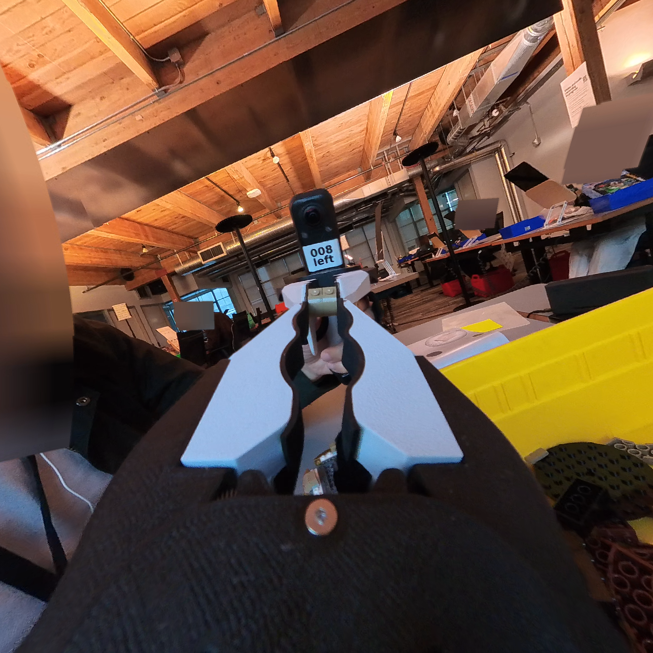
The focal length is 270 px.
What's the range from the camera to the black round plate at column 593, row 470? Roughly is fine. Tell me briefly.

The black round plate at column 593, row 470 sits 19 cm from the camera.

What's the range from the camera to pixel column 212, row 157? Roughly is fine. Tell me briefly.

Pixel column 212, row 157 sits 321 cm from the camera.

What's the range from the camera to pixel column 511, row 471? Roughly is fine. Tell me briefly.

Pixel column 511, row 471 sits 6 cm from the camera.

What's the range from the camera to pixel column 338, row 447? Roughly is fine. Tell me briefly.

Pixel column 338, row 447 sits 32 cm from the camera.

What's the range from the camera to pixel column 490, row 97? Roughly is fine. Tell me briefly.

Pixel column 490, row 97 sits 403 cm from the camera.

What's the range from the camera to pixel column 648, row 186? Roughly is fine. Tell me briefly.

Pixel column 648, row 186 sits 161 cm from the camera.

